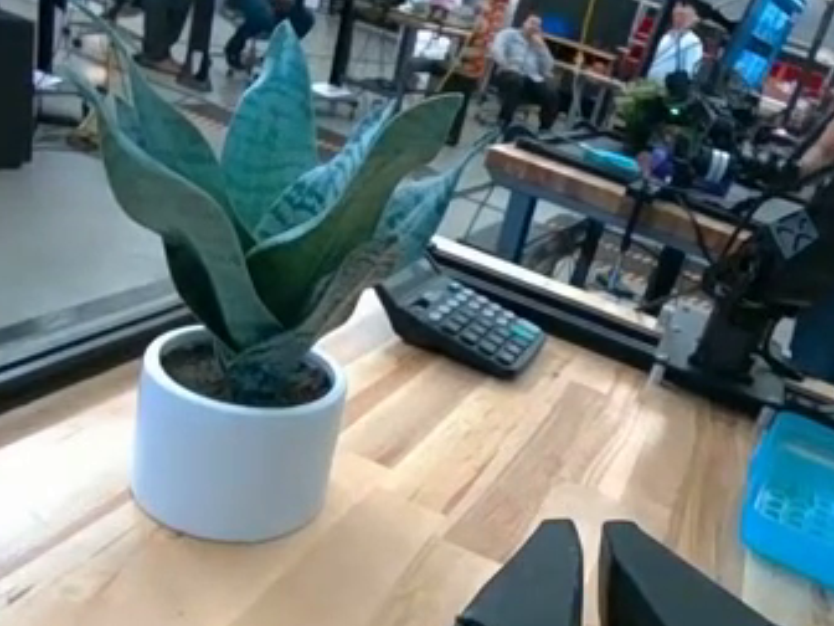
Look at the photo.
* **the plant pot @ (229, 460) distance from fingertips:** 11.9 inches
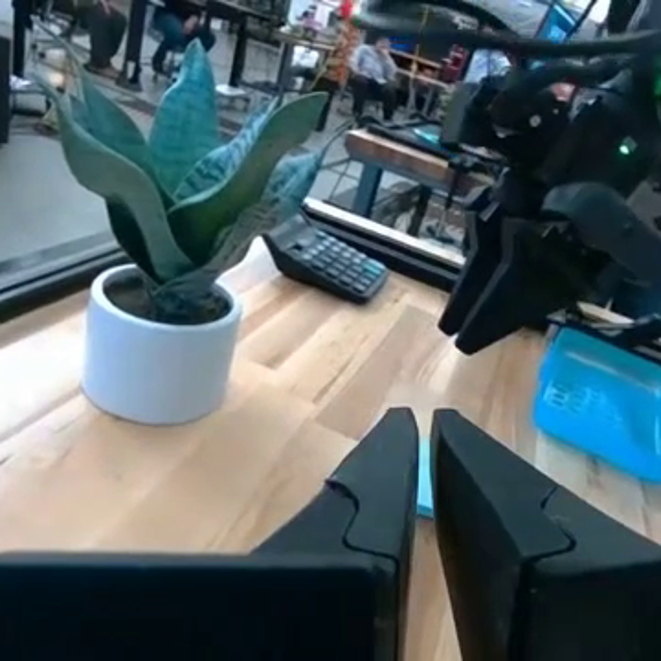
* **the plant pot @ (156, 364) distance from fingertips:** 11.9 inches
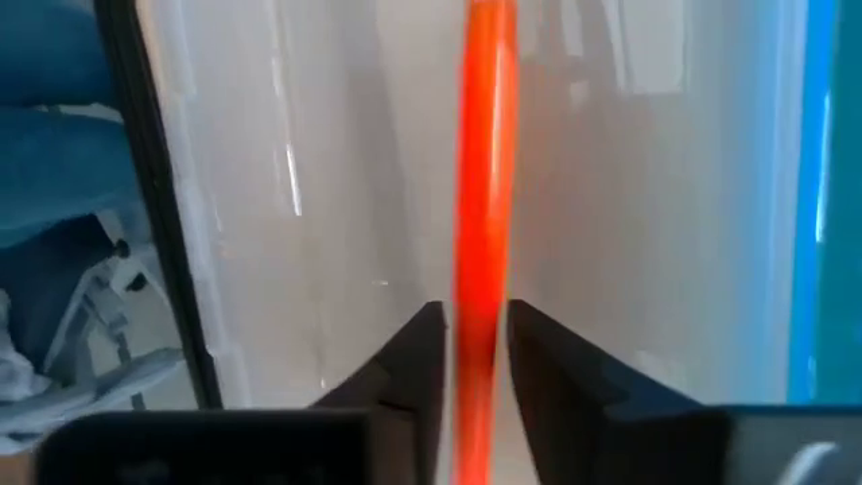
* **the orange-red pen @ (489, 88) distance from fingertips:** 2.1 inches
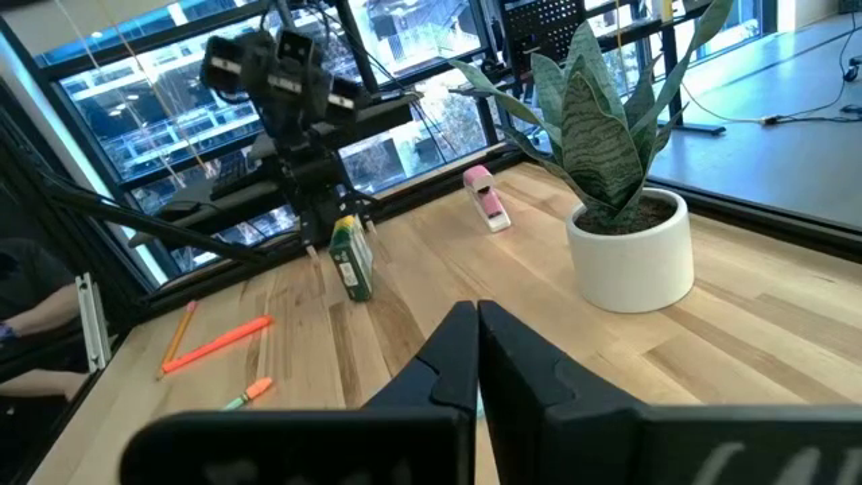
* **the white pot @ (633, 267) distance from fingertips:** 10.7 inches
